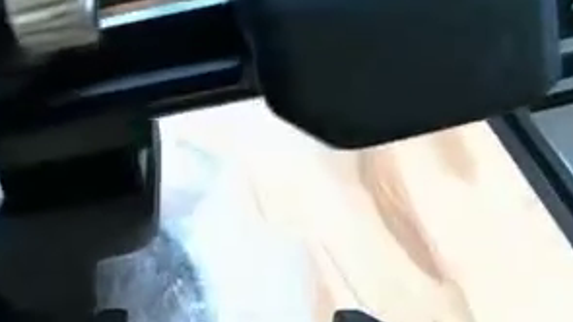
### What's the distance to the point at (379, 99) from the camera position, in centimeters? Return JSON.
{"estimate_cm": 8.1}

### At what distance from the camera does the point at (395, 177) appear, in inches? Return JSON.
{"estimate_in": 12.7}

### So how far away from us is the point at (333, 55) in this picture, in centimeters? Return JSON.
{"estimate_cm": 8.0}

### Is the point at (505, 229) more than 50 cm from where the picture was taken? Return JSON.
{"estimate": false}

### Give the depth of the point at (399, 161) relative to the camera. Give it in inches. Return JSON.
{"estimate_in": 13.0}

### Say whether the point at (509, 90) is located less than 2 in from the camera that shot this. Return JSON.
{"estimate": false}

